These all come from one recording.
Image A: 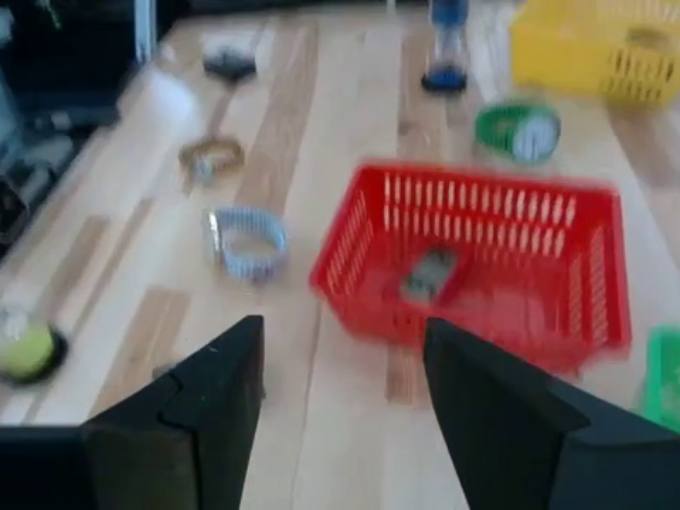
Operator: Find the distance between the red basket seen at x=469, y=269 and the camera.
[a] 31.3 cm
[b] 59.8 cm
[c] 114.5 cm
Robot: [a] 31.3 cm
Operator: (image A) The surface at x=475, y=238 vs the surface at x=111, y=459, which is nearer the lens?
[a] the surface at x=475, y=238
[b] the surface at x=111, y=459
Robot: [b] the surface at x=111, y=459
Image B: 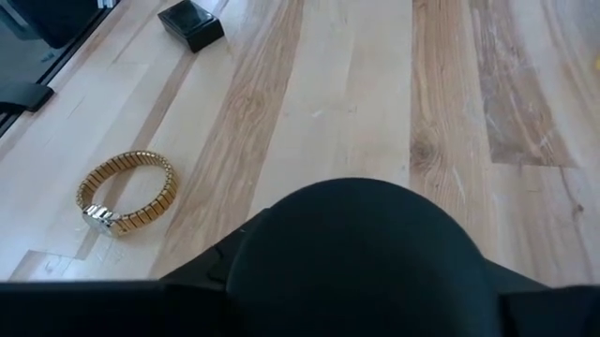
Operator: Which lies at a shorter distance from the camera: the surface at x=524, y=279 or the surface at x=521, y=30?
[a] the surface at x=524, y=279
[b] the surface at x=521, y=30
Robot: [a] the surface at x=524, y=279
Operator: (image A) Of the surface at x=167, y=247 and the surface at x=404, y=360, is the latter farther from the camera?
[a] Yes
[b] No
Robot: [b] No
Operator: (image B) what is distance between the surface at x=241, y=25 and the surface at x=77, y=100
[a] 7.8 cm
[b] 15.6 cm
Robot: [b] 15.6 cm
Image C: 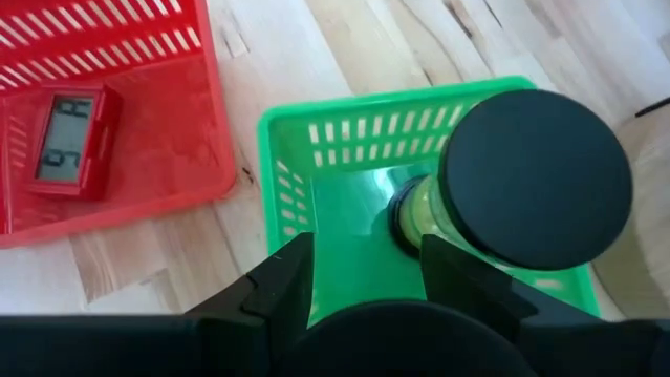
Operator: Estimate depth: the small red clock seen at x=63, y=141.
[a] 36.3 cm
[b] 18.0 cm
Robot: [b] 18.0 cm
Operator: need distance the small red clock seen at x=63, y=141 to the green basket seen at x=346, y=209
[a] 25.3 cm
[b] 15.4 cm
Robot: [b] 15.4 cm
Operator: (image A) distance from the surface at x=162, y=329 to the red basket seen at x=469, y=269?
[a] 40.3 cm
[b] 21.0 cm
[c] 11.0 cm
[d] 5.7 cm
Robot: [b] 21.0 cm
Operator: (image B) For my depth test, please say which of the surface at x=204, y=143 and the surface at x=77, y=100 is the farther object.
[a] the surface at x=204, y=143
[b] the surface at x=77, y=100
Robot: [b] the surface at x=77, y=100
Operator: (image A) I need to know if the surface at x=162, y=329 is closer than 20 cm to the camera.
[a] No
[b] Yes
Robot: [a] No
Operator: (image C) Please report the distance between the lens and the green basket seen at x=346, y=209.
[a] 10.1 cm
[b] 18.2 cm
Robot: [b] 18.2 cm
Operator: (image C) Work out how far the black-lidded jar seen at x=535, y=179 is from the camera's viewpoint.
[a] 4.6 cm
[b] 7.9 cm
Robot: [b] 7.9 cm
